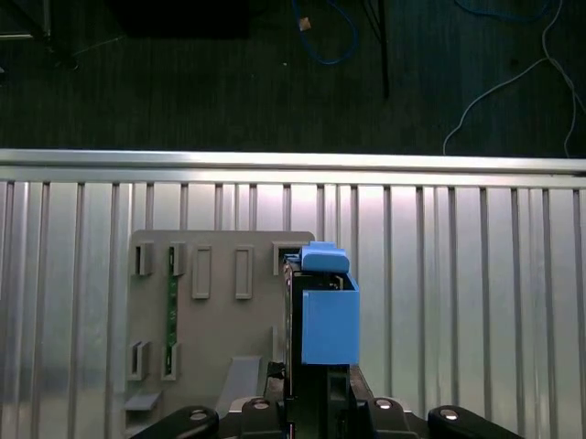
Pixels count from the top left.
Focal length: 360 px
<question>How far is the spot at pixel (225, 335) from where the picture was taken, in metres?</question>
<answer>It's about 0.404 m away.</answer>
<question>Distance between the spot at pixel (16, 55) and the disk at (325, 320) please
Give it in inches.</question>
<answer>Best guess: 62.9 in.</answer>
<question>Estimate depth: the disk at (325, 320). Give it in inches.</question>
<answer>About 4.6 in.</answer>
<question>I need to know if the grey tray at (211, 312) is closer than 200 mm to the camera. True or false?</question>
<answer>False</answer>
